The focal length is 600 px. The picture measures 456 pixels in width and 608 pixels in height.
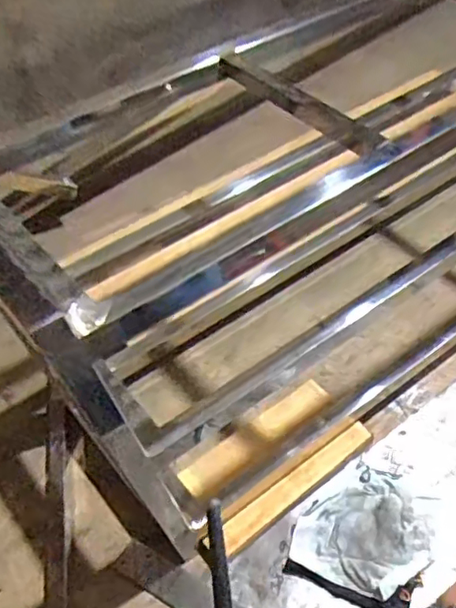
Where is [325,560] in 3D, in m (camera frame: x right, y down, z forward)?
(0.110, 0.292, 0.636)

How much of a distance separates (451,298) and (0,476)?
68.4 centimetres

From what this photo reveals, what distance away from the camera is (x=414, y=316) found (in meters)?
0.877

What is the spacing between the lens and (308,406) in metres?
0.796

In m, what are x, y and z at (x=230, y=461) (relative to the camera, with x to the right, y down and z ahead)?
(0.007, 0.203, 0.749)

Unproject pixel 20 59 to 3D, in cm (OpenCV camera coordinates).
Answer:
(-46.8, -56.3, 170.3)

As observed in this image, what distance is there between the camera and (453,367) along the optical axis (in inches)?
31.42

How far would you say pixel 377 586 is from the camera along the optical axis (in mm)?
592

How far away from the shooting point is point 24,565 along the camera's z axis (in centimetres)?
73.2

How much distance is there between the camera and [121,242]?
111.4 cm

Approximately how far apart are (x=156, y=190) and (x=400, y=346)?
1.852ft

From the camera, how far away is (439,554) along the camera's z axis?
2.034 ft

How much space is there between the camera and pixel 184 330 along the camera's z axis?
37.65 inches

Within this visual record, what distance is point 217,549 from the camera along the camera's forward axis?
0.344 metres

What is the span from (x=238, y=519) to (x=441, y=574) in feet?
0.802
